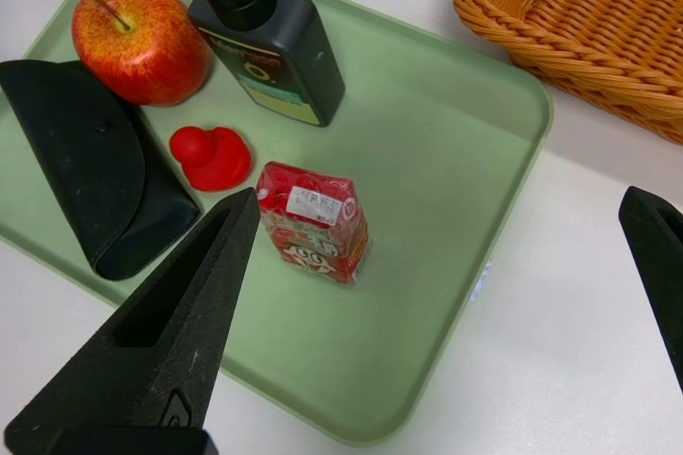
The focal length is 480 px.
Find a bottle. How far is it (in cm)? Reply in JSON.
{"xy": [255, 17], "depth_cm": 23.8}
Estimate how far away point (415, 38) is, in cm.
34.4
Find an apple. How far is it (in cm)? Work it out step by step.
Position in the image: (140, 47)
Edges: (102, 81), (181, 2)
Span in pixels = √((181 − 102)² + (81 − 2)²) = 112 px
True span ≈ 7.2 cm
Distance from the camera = focal length × true span / span in pixels = 480 × 7.2 / 112 = 30.9 cm
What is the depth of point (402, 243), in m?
0.313
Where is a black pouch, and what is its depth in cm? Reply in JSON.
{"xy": [124, 200], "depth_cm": 30.0}
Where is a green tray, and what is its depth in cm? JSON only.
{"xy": [433, 137], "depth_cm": 33.0}
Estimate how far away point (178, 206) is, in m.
0.313
